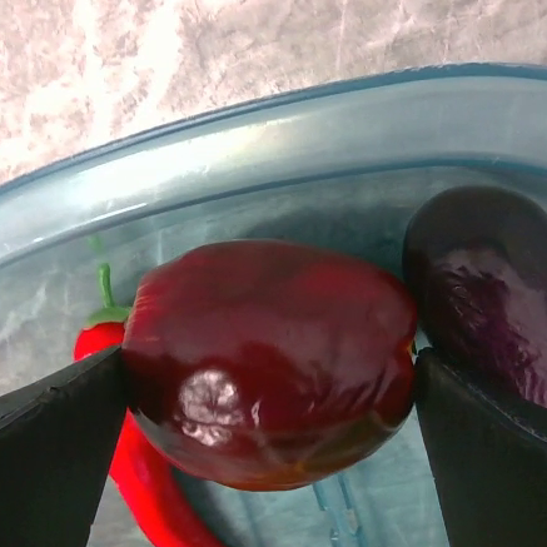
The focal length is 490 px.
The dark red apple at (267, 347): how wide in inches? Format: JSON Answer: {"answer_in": 2.8}
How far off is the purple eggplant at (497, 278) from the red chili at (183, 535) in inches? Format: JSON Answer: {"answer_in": 7.0}
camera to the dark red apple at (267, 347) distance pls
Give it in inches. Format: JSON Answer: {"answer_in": 4.2}
